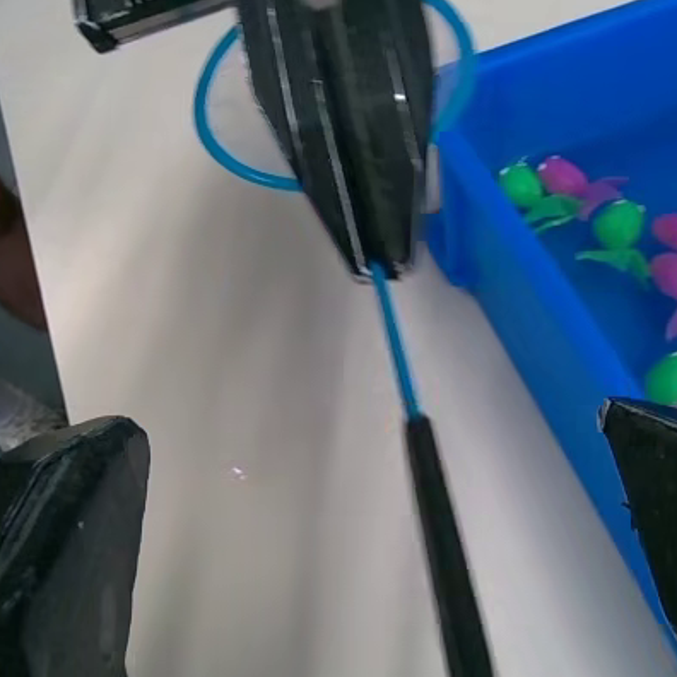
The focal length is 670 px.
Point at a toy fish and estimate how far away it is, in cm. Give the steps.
Location: (563, 180)
Edges: (540, 178), (609, 200)
Span in pixels = sqrt((609 - 540)^2 + (200 - 178)^2) = 72 px
Actual span ≈ 2.9 cm
Distance = focal length * actual span / span in pixels = 670 * 2.9 / 72 = 27.0 cm
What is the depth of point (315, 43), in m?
0.115
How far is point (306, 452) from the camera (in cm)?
26.5
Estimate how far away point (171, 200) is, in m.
0.350
